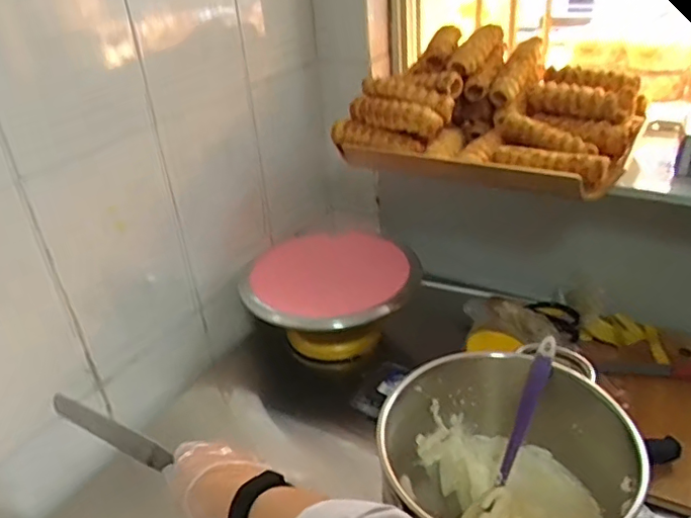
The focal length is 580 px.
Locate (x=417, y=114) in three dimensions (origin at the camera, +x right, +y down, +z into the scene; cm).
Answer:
(10.1, -20.2, 81.8)

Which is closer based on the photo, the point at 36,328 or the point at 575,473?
the point at 575,473

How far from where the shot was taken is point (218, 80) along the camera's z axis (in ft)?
2.809

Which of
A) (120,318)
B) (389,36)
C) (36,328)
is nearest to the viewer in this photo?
(36,328)

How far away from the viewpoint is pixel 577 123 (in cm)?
83.5

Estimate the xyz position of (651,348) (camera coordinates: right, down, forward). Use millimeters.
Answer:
(462, 135, 882)

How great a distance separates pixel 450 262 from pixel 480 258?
0.217ft

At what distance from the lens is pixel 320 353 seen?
38.71 inches

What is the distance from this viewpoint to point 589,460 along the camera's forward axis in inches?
23.71

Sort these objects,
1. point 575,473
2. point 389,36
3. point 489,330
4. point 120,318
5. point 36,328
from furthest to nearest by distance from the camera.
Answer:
point 389,36, point 489,330, point 120,318, point 36,328, point 575,473

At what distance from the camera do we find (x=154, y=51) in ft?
2.429

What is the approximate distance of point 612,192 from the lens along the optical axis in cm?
80.3

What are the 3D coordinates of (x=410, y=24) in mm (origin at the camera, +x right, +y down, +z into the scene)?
(114, -413, 1031)

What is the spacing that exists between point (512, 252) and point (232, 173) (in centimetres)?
48.4

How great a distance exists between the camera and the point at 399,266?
36.77 inches

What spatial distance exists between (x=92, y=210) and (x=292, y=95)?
0.468 m

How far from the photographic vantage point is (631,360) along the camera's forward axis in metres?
0.893

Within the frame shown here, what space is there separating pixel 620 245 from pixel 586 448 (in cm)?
38.5

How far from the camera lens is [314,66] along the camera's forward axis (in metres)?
1.049

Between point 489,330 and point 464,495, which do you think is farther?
point 489,330

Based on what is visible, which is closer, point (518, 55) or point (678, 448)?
point (678, 448)

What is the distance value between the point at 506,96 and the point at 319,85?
1.152ft

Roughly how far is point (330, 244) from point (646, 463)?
57.9 cm
